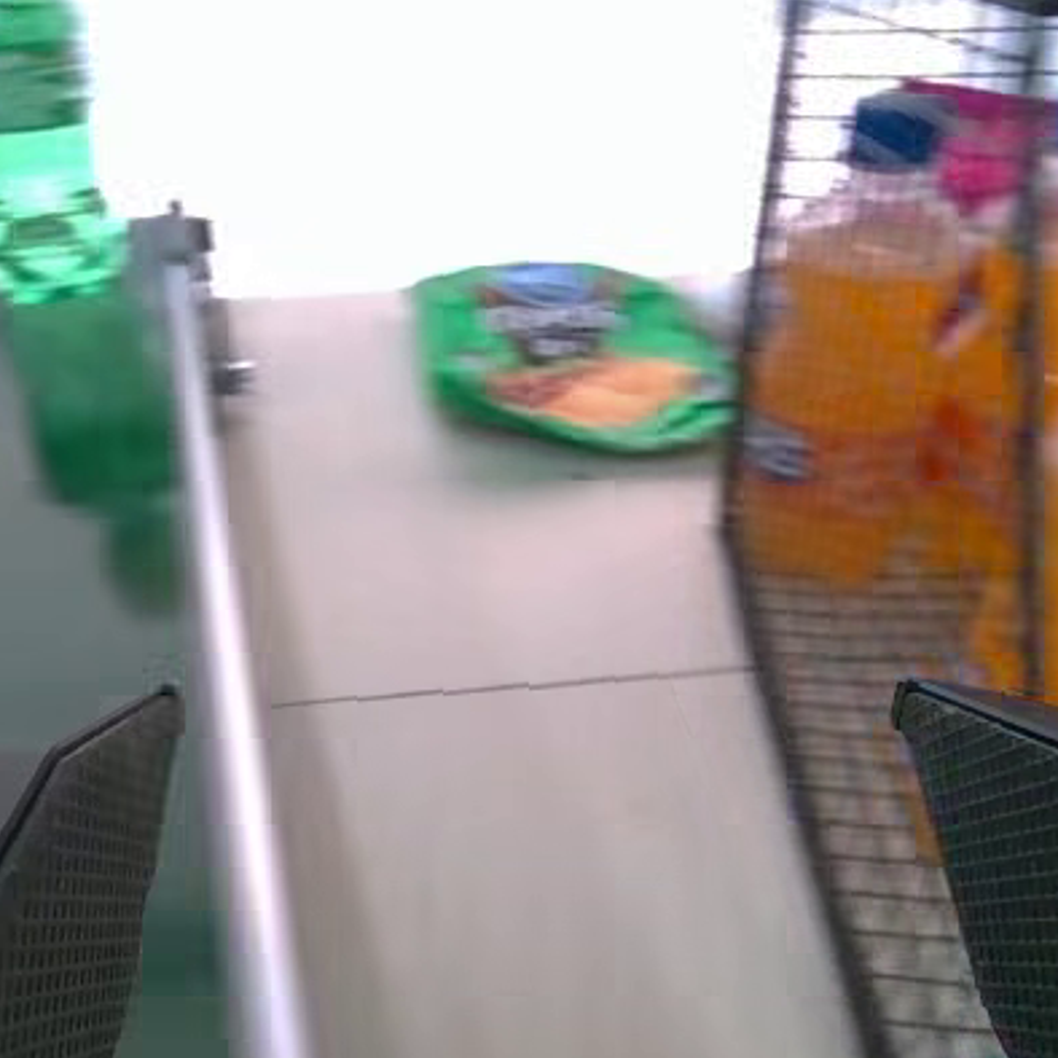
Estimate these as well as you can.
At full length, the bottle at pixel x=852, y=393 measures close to 6.2 in.
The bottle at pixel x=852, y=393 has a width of 2.0 in.
